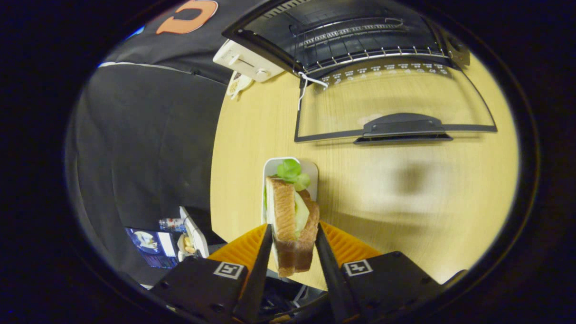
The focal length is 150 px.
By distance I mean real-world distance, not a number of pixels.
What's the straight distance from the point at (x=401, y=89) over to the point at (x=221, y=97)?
about 92.4 cm
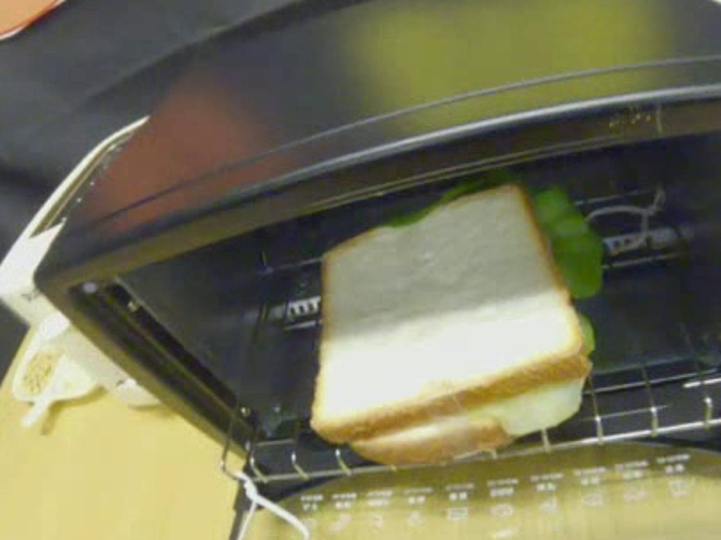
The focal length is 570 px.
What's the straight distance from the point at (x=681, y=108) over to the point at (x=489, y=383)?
about 11.8 cm
